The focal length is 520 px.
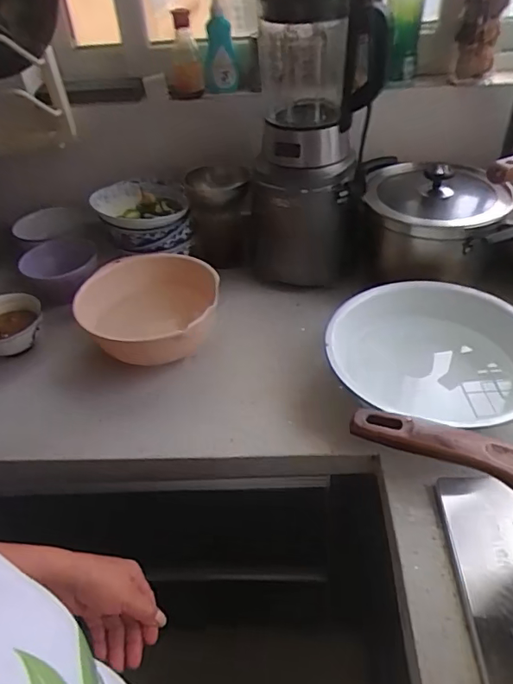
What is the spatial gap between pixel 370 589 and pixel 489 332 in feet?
1.86

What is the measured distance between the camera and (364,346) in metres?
0.88

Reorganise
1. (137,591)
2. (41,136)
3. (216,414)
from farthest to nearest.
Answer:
(41,136) > (216,414) > (137,591)

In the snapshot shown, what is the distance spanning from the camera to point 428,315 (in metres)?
0.81

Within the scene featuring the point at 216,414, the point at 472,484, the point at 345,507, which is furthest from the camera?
the point at 345,507

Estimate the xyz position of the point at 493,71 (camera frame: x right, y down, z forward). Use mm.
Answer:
(421, -481, 915)

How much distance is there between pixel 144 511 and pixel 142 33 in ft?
2.73

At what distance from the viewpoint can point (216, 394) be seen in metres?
0.77

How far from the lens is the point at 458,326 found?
810 mm

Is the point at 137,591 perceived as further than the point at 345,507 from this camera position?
No

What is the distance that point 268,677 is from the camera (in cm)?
107.0

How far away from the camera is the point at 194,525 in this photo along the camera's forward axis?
35.36 inches

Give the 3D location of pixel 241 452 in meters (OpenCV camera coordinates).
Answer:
(-0.020, 0.145, 0.678)

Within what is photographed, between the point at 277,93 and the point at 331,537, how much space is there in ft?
2.53

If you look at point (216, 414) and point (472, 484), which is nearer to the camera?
point (472, 484)

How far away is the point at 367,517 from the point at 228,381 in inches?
12.72

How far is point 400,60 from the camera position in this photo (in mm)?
859

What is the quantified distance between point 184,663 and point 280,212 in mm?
962

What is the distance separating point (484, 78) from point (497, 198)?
0.766 feet

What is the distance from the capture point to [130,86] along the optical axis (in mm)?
937

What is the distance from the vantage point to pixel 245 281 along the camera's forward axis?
93.9 cm

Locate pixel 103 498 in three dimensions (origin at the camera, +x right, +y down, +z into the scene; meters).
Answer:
(-0.260, 0.265, 0.872)
